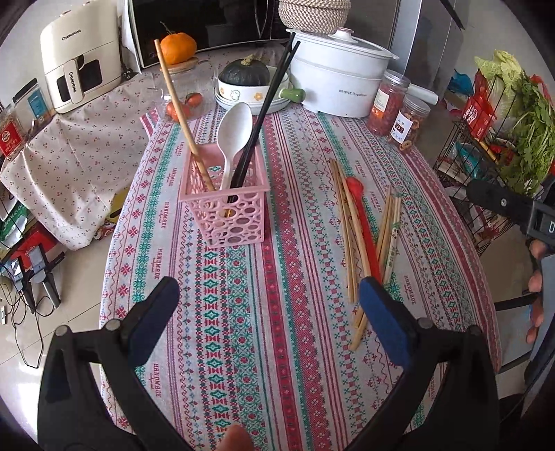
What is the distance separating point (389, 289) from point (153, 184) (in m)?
0.360

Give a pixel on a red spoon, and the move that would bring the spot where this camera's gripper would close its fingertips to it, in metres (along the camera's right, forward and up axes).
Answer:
[363,222], offset (0.129, 0.138, 0.029)

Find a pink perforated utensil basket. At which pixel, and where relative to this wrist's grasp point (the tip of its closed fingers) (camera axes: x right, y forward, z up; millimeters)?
(227,212), offset (-38, 69, 41)

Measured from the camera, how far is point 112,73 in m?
0.340

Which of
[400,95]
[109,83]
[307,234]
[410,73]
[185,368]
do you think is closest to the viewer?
[185,368]

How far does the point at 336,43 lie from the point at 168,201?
386 mm

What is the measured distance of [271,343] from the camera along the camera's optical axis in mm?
188

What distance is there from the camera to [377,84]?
1.093 ft

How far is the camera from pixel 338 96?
0.360 metres

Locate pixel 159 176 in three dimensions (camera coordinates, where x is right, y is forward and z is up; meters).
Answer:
(-0.174, 0.306, 0.068)

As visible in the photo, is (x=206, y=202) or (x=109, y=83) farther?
(x=109, y=83)

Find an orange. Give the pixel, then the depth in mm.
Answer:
(179,49), 280 mm

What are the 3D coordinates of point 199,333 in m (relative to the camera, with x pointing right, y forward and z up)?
(-0.070, 0.190, -0.120)

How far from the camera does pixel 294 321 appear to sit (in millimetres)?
202

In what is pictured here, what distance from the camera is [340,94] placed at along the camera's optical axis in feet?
1.167

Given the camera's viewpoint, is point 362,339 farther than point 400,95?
No

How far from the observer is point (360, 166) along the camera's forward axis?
1.104 ft

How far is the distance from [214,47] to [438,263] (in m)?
0.666

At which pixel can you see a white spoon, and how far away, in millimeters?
[236, 132], 193 millimeters

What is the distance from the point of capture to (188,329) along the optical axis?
0.628ft

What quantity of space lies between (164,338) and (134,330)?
0.160m
